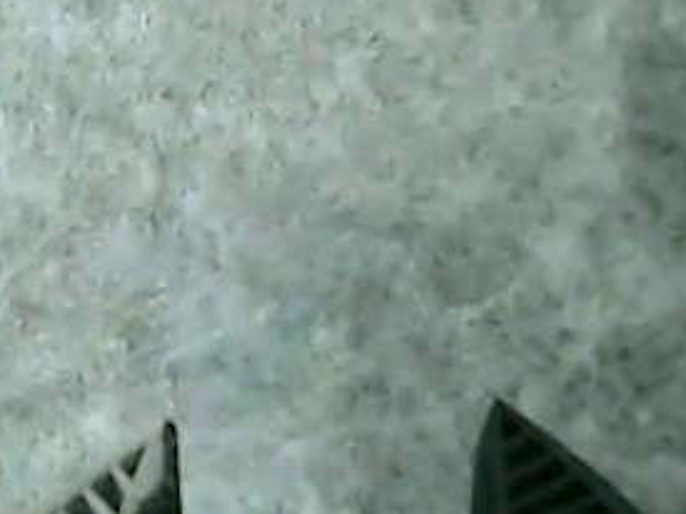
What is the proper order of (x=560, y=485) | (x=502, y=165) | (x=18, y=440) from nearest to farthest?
(x=560, y=485) → (x=502, y=165) → (x=18, y=440)

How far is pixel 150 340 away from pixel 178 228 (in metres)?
0.016

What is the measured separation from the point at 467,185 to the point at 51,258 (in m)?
0.061

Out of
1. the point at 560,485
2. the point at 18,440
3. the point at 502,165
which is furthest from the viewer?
the point at 18,440

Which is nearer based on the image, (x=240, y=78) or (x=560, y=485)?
(x=560, y=485)

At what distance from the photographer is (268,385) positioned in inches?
5.71

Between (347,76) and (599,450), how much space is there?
5.6 centimetres

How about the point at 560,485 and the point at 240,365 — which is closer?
the point at 560,485

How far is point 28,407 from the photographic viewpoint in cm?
15.8

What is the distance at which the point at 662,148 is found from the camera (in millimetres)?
131

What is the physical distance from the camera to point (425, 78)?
0.142 m

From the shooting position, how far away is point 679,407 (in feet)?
0.418

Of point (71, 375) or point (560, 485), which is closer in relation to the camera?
point (560, 485)

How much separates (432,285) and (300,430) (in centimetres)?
2.5

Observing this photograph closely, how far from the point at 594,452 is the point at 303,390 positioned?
0.121 feet

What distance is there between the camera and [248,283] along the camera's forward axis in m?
0.147

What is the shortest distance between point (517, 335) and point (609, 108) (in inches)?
1.12

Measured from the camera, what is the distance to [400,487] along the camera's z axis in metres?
0.138

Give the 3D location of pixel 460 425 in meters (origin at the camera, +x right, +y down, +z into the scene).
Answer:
(0.014, 0.020, 0.136)

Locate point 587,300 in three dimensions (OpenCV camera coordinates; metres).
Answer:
(0.028, 0.005, 0.132)

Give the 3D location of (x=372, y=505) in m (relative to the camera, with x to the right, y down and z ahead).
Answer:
(0.004, 0.031, 0.139)

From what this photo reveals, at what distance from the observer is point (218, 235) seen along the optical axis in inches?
5.89

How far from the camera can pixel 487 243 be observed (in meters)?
0.137
